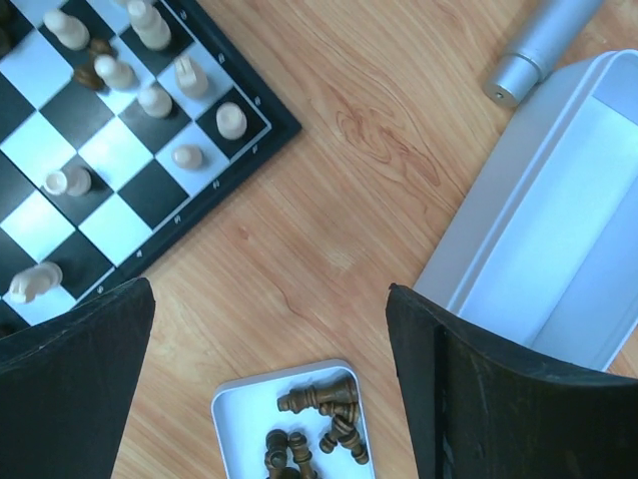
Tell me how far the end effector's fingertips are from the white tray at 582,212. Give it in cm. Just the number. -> 25.9
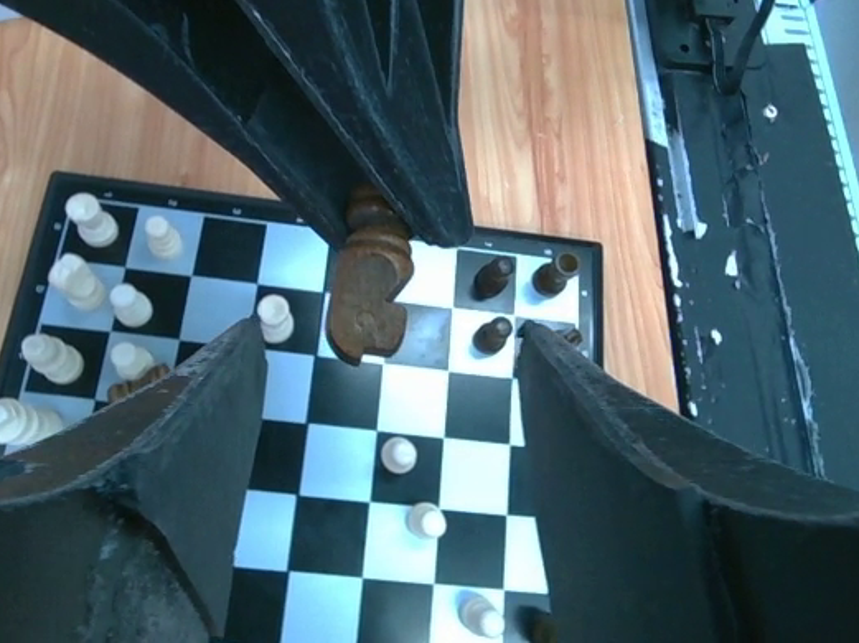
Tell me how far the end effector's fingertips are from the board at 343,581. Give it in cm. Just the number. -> 20.3
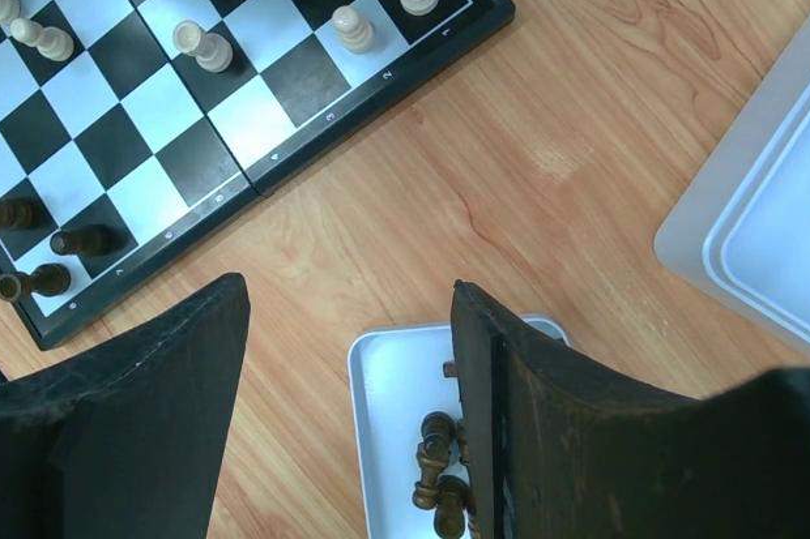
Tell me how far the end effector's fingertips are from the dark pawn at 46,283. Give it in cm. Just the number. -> 19.1
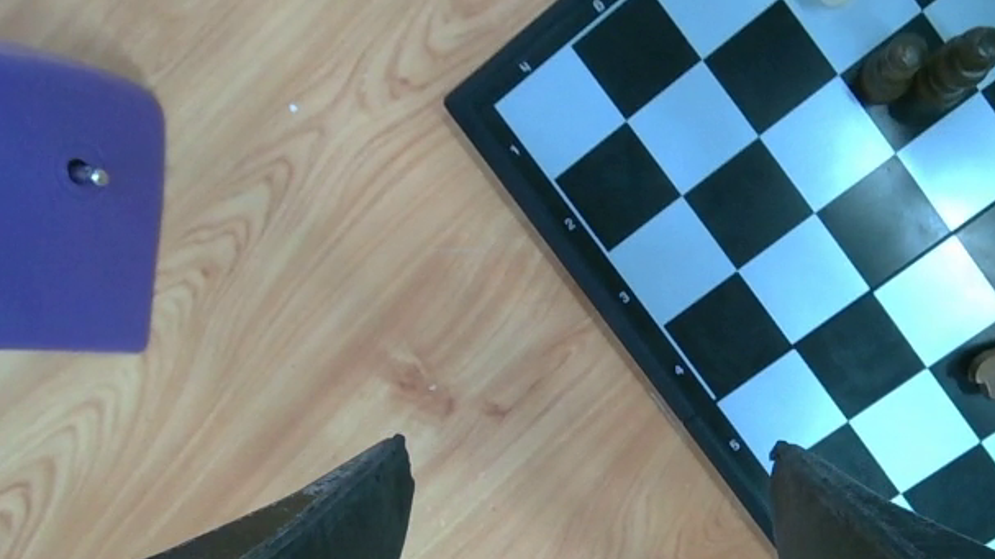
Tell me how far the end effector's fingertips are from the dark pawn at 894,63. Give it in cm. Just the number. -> 15.3
